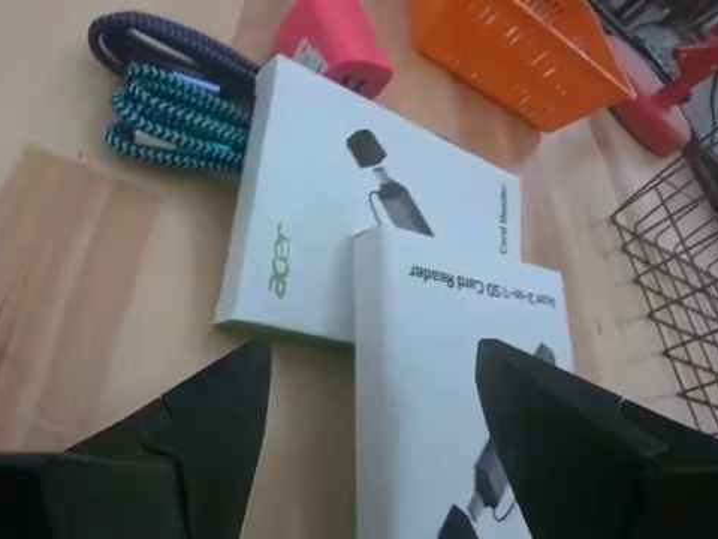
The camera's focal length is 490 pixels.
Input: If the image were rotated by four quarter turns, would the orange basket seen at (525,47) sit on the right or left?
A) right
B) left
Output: A)
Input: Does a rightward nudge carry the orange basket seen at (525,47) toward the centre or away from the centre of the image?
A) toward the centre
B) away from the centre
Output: B)
